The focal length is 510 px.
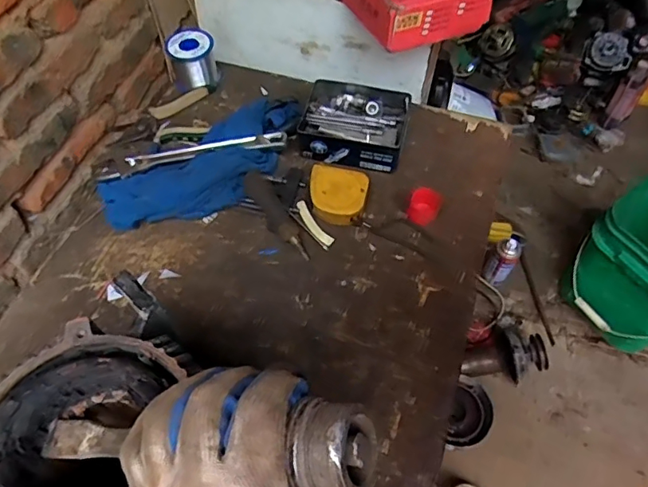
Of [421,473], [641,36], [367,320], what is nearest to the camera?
[421,473]

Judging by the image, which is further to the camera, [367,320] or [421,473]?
[367,320]

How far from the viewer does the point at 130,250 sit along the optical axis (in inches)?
22.49

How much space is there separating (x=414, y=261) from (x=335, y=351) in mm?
138

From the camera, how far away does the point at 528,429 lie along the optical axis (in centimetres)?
116.2

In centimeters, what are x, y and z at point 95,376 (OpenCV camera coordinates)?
(-14.3, 8.3, 32.1)

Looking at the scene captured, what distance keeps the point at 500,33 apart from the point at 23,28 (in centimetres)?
103.2

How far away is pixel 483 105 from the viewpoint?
1340 millimetres

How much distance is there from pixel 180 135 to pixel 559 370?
3.380ft

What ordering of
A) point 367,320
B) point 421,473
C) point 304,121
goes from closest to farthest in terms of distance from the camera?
point 421,473 < point 367,320 < point 304,121

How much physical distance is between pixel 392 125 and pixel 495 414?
0.830 meters

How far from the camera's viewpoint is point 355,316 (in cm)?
54.5

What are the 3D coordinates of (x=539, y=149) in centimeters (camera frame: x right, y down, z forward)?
(55.5, -24.2, 130.9)

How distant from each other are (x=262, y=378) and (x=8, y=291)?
65.5 centimetres

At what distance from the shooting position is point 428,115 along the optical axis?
65.9 cm

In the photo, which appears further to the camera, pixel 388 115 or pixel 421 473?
pixel 388 115

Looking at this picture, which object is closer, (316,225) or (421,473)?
(421,473)

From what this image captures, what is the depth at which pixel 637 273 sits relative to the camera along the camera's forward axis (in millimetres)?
1000

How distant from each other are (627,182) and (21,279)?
4.368 ft

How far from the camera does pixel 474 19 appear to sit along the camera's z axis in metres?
0.563

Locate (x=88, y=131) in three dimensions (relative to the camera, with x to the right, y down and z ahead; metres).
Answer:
(-0.353, -0.168, 0.771)

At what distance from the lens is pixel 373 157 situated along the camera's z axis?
24.00 inches

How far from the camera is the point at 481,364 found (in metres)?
1.202
